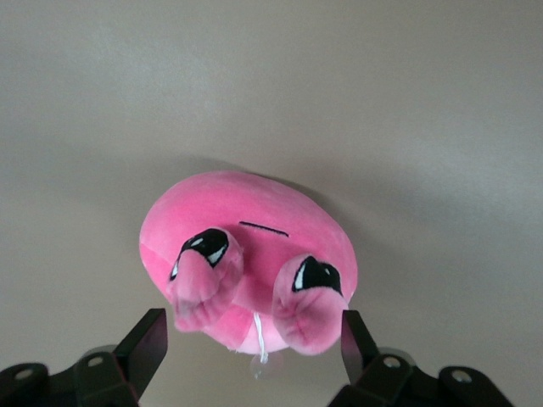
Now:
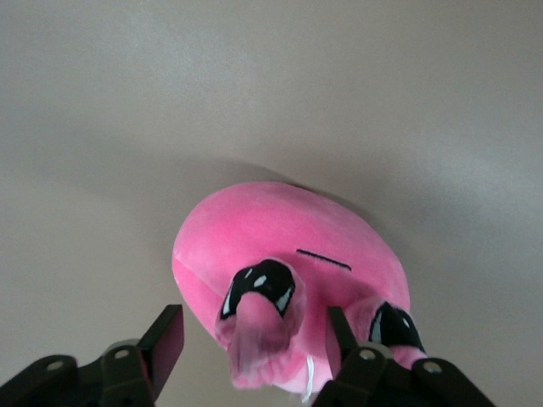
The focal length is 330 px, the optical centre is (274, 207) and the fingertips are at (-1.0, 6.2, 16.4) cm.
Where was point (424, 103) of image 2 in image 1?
[361, 92]
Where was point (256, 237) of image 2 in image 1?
[205, 214]
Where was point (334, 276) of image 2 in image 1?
[272, 242]
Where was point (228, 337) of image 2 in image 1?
[174, 291]
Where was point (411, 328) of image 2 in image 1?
[332, 275]
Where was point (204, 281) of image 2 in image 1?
[164, 258]
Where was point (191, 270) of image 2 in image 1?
[153, 251]
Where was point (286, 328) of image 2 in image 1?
[217, 277]
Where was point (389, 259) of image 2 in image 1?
[328, 228]
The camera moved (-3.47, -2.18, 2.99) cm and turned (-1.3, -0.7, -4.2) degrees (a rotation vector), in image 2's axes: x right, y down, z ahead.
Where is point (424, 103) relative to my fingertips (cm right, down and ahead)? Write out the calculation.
Match in image 1: (361, 92)
Lens distortion: small
Corrected for the turn = (361, 92) rotated by (1.3, 0.7, 4.2) degrees = (375, 90)
Disparity in x = 375 − 424 = -49 px
Pixels from centre = 375 − 274 = 101 px
Depth = (focal length × move right − pixels from centre × move ahead) / disparity = (330 × (-3.47) − 101 × 2.99) / (-49) = (-1145.1 − 301.99) / (-49) = -1447.09 / (-49) = 29.5 cm
Right of the camera ≈ 13.6 cm
Down from the camera ≈ -9.4 cm
Offset = (right, down, depth) − fingertips = (13.6, -9.4, 29.5) − (-1.0, 6.2, 16.4) = (14.6, -15.6, 13.1) cm
Would the fingertips close on that exact spot? no
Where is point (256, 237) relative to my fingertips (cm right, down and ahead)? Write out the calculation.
Match in image 1: (205, 214)
Lens distortion: small
Corrected for the turn = (205, 214) rotated by (1.3, 0.7, 4.2) degrees = (209, 202)
Disparity in x = 209 − 256 = -47 px
Pixels from centre = 209 − 274 = -65 px
Depth = (focal length × move right − pixels from centre × move ahead) / disparity = (330 × (-3.47) − (-65) × 2.99) / (-47) = (-1145.1 − (-194.35)) / (-47) = -950.75 / (-47) = 20.2 cm
Right of the camera = (x − centre x) × depth / focal length = (256 − 274) × 20.2 / 330 = -1.1 cm
Down from the camera = (y − centre y) × depth / focal length = (237 − 207) × 20.2 / 330 = 1.8 cm
Offset = (right, down, depth) − fingertips = (-1.1, 1.8, 20.2) − (-1.0, 6.2, 16.4) = (-0.1, -4.4, 3.8) cm
Would the fingertips close on that exact spot? no
